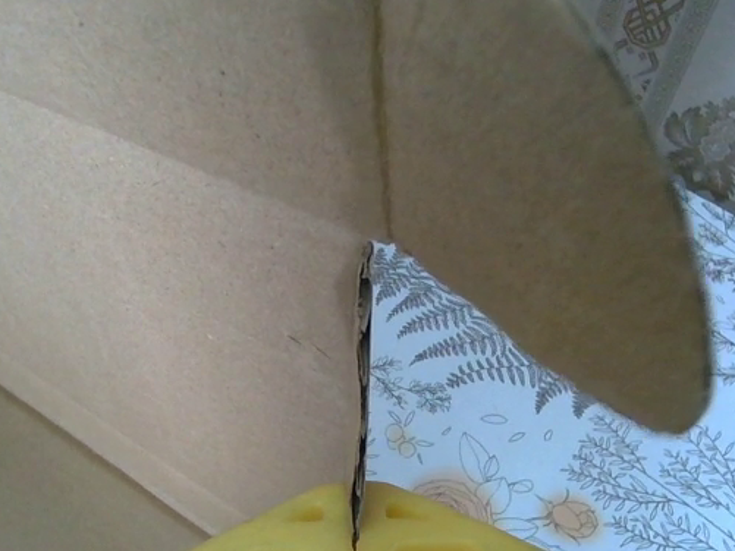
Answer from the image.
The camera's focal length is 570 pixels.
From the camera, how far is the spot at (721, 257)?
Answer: 34.6 cm
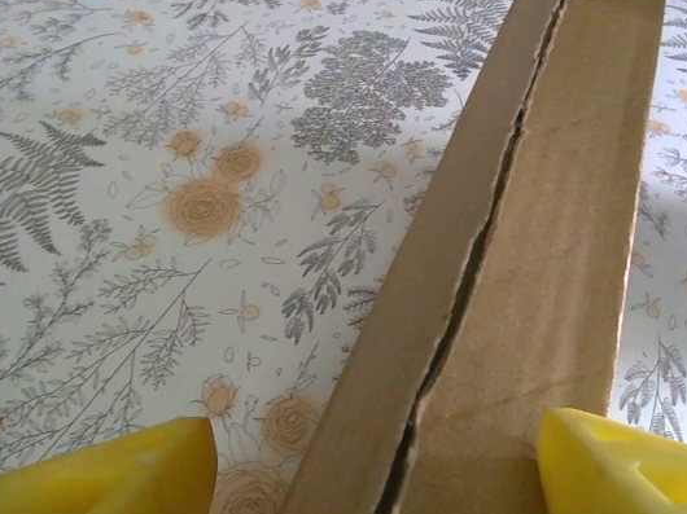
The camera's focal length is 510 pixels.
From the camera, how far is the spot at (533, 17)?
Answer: 17.1 cm
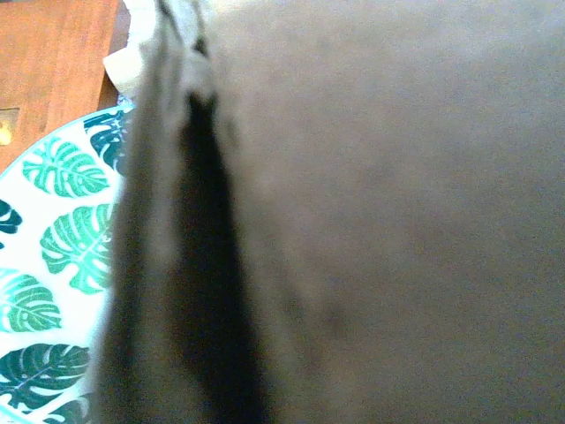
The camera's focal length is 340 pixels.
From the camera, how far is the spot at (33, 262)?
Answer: 14.3 cm
